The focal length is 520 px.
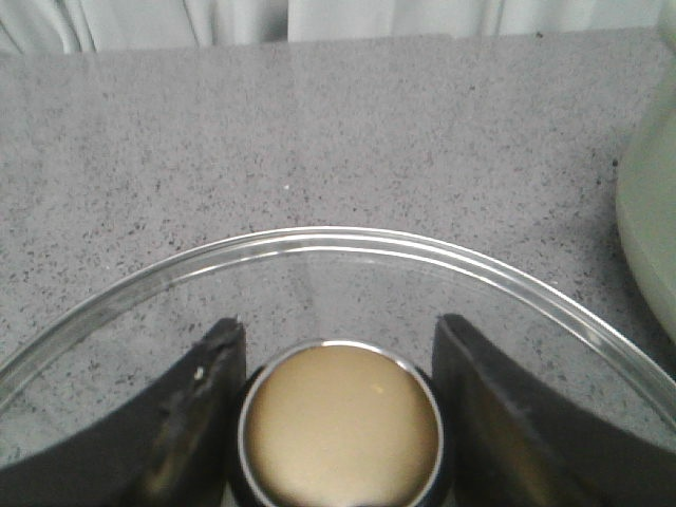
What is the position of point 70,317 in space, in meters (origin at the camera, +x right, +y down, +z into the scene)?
(-0.105, 0.033, 0.205)

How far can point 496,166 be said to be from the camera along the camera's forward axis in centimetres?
29.3

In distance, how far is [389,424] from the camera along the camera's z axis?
98mm

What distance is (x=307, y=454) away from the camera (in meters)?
0.093

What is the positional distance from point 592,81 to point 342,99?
0.183 m

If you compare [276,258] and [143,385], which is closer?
[143,385]

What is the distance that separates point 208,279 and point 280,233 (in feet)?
0.136

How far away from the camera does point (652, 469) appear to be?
62mm

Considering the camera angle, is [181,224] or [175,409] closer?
[175,409]

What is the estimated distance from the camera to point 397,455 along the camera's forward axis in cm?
9.3

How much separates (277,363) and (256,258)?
12.9 centimetres

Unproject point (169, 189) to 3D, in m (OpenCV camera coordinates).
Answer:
(-0.088, -0.022, 0.273)

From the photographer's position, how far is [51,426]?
0.561 ft

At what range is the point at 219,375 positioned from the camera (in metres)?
0.093

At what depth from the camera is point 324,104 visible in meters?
0.351

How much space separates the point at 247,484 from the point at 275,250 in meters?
0.152

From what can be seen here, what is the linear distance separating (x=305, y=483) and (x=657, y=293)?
144 millimetres

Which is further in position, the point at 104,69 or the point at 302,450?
the point at 104,69

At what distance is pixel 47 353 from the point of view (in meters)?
0.193

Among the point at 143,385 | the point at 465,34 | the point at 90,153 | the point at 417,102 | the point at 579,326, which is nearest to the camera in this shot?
the point at 143,385

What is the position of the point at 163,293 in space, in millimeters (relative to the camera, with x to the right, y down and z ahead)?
(-73, 25, 217)

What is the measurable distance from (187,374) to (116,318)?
0.134 meters

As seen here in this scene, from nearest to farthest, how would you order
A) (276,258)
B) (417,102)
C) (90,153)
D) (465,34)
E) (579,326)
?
(579,326)
(276,258)
(90,153)
(417,102)
(465,34)
